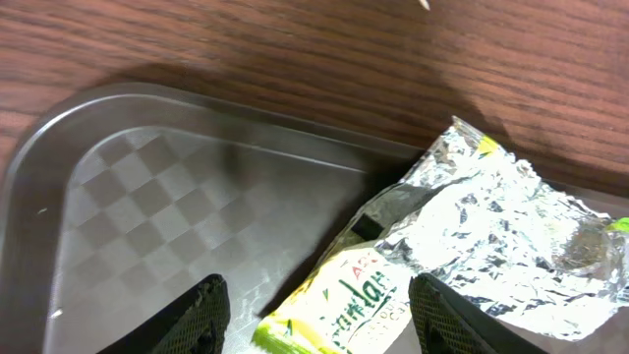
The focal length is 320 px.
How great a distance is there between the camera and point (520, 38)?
0.474 ft

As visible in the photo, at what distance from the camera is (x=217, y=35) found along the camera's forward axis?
0.416 feet

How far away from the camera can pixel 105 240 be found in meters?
0.130

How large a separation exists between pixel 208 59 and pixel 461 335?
0.125 meters

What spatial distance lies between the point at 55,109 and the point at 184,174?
0.050m

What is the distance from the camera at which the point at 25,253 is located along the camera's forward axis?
12.5 centimetres

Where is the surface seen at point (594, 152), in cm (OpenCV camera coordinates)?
(13.9, -1.2, 15.8)

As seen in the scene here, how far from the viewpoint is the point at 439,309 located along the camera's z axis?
71 mm

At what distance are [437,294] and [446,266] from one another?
48mm

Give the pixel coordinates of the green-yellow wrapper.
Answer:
[339, 299]

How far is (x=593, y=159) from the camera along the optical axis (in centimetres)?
15.8

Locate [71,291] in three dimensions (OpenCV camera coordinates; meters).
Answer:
(-0.102, 0.047, 0.131)

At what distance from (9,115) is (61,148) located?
0.023 m

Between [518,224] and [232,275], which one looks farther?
[232,275]

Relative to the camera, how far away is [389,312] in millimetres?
127

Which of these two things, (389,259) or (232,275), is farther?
(232,275)

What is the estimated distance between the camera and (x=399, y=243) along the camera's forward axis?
0.382 feet

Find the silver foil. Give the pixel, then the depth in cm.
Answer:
(501,236), 11.8 cm
